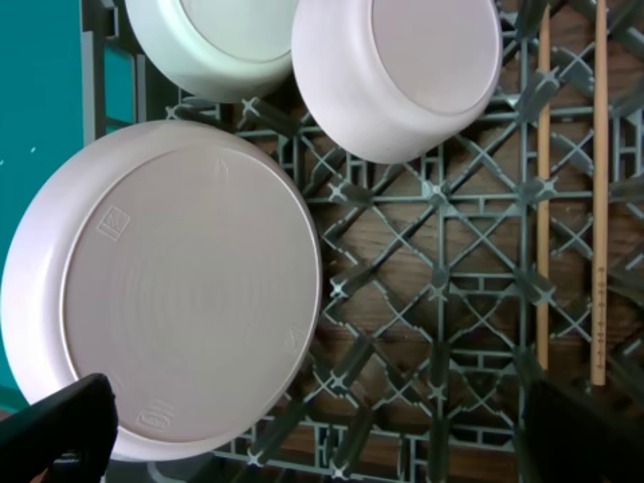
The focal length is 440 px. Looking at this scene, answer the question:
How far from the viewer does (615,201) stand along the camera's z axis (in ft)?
0.91

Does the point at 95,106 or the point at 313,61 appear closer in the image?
the point at 313,61

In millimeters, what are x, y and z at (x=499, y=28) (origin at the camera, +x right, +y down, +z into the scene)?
(95, -114, 231)

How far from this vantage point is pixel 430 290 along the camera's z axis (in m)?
0.31

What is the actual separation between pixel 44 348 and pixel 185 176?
0.319ft

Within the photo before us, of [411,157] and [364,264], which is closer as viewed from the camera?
[411,157]

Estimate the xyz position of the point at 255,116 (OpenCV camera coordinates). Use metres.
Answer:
(-0.039, -0.075, 0.258)

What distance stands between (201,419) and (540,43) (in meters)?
0.30

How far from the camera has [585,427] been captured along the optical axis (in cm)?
7.4

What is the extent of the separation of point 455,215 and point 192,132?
0.18 m

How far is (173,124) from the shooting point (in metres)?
0.22

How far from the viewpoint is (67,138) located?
15.99 inches

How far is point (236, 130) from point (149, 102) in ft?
0.21

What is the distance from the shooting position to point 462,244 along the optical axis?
11.89 inches

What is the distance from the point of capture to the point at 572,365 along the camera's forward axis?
0.945 feet

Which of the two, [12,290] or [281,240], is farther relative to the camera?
[281,240]

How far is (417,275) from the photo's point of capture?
315mm

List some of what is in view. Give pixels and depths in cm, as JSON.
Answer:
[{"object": "chopsticks", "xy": [596, 201], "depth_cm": 26.4}, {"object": "plate", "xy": [177, 282], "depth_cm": 21.5}, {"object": "dish rack", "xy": [432, 269], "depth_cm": 30.4}]
